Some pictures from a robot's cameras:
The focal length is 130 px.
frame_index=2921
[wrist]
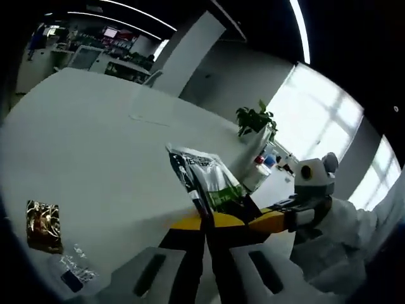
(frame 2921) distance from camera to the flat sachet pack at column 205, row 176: 0.147 meters.
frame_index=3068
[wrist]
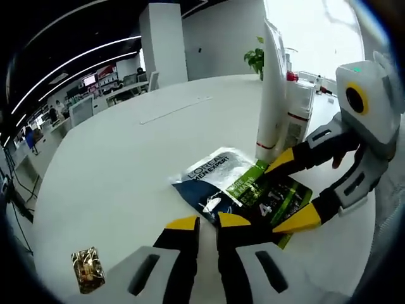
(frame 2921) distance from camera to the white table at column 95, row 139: 0.206 meters.
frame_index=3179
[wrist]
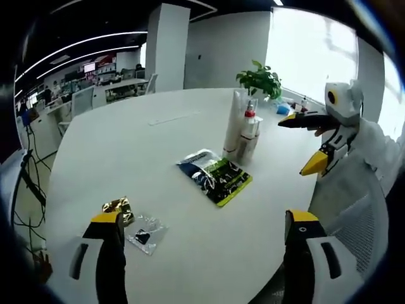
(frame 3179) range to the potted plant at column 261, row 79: 0.847 meters.
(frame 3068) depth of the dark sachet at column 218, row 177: 0.170 meters.
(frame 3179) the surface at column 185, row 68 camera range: 3.229 meters.
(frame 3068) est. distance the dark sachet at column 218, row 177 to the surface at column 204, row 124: 0.170 meters.
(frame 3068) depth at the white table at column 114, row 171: 0.202 meters.
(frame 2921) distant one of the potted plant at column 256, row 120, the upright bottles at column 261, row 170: The potted plant.
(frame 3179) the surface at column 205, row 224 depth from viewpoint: 0.212 meters.
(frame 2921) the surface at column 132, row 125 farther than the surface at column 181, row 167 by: 0.204 meters.
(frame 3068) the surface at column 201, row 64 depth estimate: 2.789 meters.
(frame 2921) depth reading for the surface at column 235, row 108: 2.641 meters.
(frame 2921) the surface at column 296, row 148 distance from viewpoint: 1.982 meters.
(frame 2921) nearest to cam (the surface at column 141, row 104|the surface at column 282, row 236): The surface at column 282, row 236.
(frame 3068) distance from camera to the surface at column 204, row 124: 0.307 meters.
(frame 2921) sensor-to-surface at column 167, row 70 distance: 2.302 meters.
